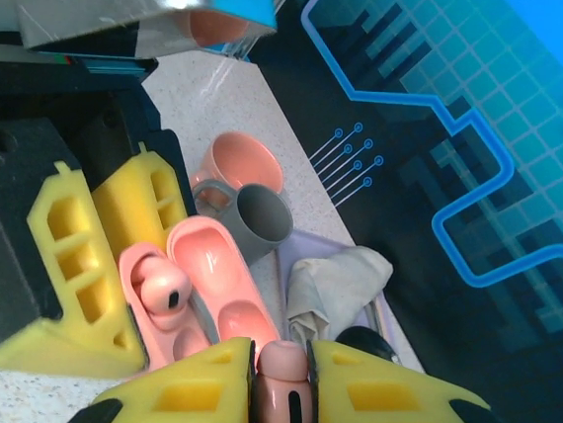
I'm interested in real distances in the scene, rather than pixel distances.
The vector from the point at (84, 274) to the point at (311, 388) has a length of 2.5 inches.
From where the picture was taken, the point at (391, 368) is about 2.8 inches away.
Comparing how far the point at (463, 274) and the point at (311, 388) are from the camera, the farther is the point at (463, 274).
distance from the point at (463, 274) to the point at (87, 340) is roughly 24.1 inches
